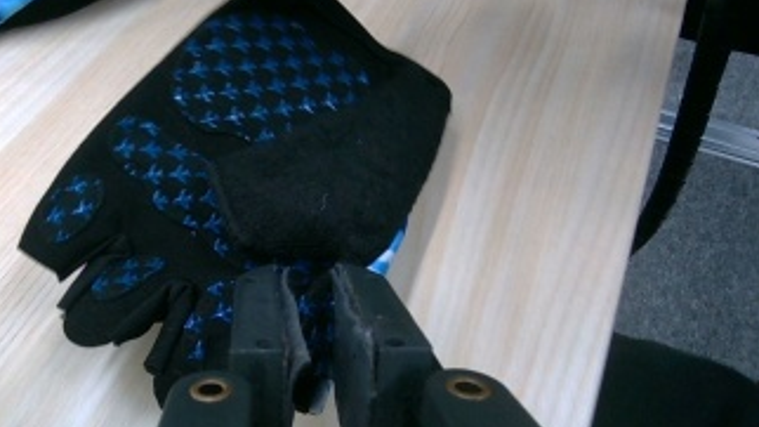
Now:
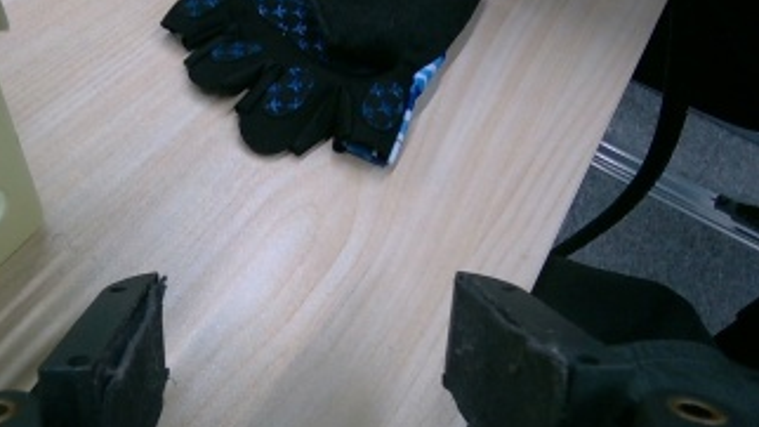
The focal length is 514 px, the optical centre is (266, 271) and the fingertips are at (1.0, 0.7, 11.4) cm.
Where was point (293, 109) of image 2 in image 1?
[227, 351]
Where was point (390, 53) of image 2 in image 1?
[328, 243]
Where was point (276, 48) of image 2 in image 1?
[185, 259]
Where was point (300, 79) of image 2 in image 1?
[228, 299]
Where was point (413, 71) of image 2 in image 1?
[366, 267]
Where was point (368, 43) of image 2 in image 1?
[296, 235]
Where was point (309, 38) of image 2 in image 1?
[227, 238]
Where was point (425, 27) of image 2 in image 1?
[375, 195]
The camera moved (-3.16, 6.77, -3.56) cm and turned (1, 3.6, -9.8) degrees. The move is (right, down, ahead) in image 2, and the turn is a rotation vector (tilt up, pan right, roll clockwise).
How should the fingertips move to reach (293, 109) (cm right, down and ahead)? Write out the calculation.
In image 1: (227, 351)
Lens distortion: small
Corrected for the turn = (227, 351) rotated by (-1, -3.6, 9.8) degrees = (180, 350)
Parallax in y = 350 - 109 = 241 px
Pixels from centre = 350 - 271 = 79 px
Depth = (focal length × move down - pixels from centre × move ahead) / parallax = (514 × 6.77 - 79 × (-3.56)) / 241 = (3479.78 - (-281.24)) / 241 = 3761.02 / 241 = 15.6 cm
Right of the camera = (x - centre x) × depth / focal length = (293 - 266) × 15.6 / 514 = 0.8 cm
Down from the camera = (y - centre y) × depth / focal length = (109 - 271) × 15.6 / 514 = -4.9 cm
Offset = (right, down, depth) - fingertips = (0.8, -4.9, 15.6) - (1.0, 0.7, 11.4) = (-0.2, -5.6, 4.2) cm
If I closed now, would that point be between the fingertips? no
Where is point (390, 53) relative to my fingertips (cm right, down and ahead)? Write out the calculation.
In image 1: (328, 243)
Lens distortion: small
Corrected for the turn = (328, 243) rotated by (-1, -3.6, 9.8) degrees = (299, 260)
Parallax in y = 260 - 53 = 207 px
Pixels from centre = 260 - 271 = -11 px
Depth = (focal length × move down - pixels from centre × move ahead) / parallax = (514 × 6.77 - (-11) × (-3.56)) / 207 = (3479.78 - 39.16) / 207 = 3440.62 / 207 = 16.6 cm
Right of the camera = (x - centre x) × depth / focal length = (390 - 266) × 16.6 / 514 = 4.0 cm
Down from the camera = (y - centre y) × depth / focal length = (53 - 271) × 16.6 / 514 = -7.0 cm
Offset = (right, down, depth) - fingertips = (4.0, -7.0, 16.6) - (1.0, 0.7, 11.4) = (3.0, -7.7, 5.2) cm
If I closed now, would that point be between the fingertips? no
